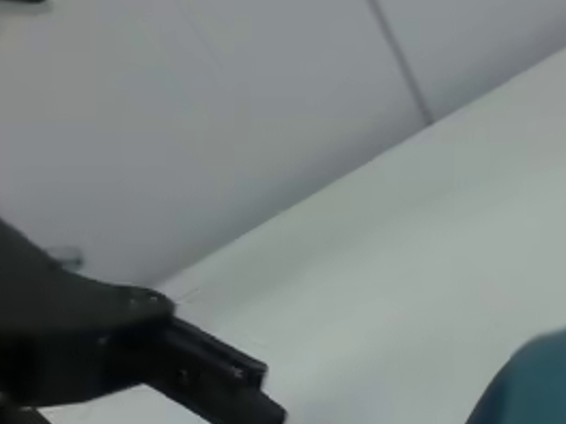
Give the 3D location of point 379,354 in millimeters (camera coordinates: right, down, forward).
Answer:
(44, 65, 594)

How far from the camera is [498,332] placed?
558mm

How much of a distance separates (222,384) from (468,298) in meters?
0.255

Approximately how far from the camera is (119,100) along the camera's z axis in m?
0.843

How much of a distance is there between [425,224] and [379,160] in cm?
14.8

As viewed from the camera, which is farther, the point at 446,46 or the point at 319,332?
the point at 446,46

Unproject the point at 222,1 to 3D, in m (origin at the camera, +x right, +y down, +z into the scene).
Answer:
(-0.039, -0.137, 0.846)

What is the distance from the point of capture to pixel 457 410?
51.4 centimetres

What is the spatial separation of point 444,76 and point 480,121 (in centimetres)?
7.8

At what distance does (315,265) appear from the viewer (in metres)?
0.735

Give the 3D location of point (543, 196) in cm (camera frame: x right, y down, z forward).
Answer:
(13.2, -0.8, 66.6)

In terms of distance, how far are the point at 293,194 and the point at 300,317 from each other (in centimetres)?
22.0

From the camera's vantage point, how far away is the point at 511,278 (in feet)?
1.959

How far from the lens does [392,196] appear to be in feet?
2.548

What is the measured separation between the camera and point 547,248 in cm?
60.8

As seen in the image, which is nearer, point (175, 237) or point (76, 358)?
point (76, 358)

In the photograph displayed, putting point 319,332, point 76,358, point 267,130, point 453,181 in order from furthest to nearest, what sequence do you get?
point 267,130 → point 453,181 → point 319,332 → point 76,358

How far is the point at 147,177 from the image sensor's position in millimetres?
860

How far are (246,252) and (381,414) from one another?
29.0cm

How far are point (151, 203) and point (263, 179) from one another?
3.06 inches

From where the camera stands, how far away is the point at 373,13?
87.4 centimetres

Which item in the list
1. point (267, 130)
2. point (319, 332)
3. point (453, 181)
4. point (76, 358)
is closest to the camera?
point (76, 358)

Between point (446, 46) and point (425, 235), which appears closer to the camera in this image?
point (425, 235)
